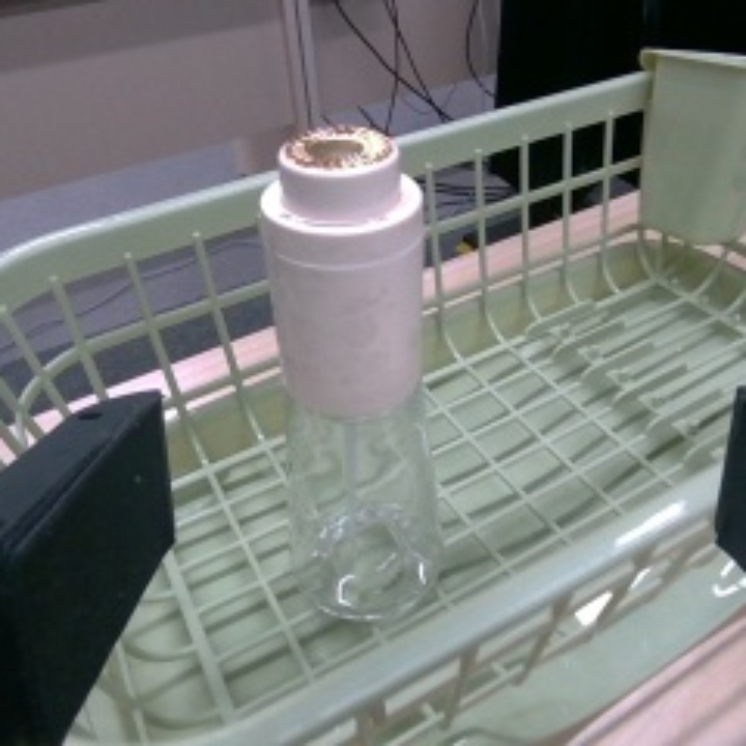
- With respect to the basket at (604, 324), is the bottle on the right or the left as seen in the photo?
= left
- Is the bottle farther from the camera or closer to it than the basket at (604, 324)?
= closer
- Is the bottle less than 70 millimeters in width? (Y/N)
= Y
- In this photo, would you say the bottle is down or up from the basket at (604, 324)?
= up
